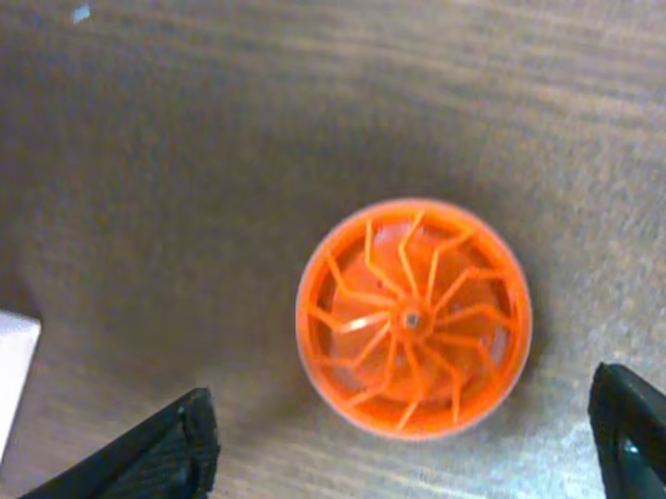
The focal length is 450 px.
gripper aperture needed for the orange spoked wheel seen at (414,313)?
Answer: That'd be about 5.1 centimetres.
